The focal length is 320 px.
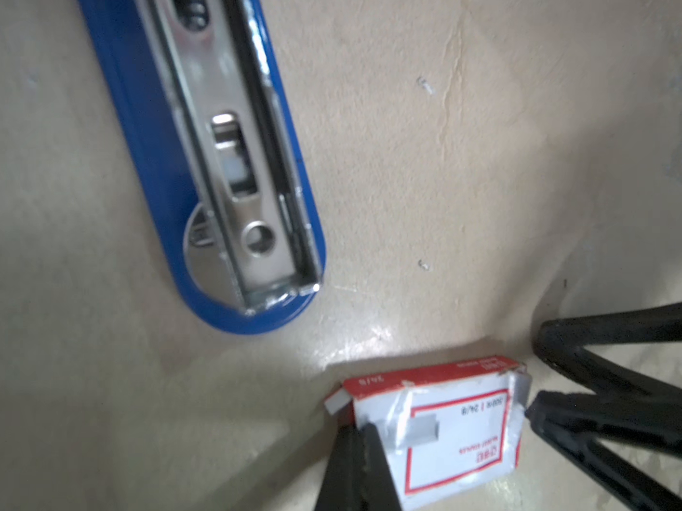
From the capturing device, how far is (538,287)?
13.0cm

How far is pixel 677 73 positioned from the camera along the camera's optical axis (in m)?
0.153

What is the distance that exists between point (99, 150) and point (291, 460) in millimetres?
90

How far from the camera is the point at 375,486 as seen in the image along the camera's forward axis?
6.9cm

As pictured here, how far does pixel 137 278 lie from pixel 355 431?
6.6 centimetres

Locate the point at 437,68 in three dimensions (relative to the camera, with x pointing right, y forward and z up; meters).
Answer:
(0.031, 0.102, 0.056)

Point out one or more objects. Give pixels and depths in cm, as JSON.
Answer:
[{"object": "blue stapler", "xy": [137, 130], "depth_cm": 6.8}]

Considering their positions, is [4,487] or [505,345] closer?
[4,487]

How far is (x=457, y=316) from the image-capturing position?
0.115 metres

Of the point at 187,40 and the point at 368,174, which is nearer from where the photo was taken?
the point at 187,40

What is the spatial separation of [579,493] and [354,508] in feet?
0.532

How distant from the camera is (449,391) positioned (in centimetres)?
10.3

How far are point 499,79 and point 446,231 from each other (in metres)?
0.054

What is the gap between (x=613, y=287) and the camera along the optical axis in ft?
0.492

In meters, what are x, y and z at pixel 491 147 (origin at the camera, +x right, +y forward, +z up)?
(0.054, 0.113, 0.036)

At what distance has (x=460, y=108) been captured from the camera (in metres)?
0.107

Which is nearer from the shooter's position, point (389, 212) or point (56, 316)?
point (56, 316)

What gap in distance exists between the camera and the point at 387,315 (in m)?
0.104
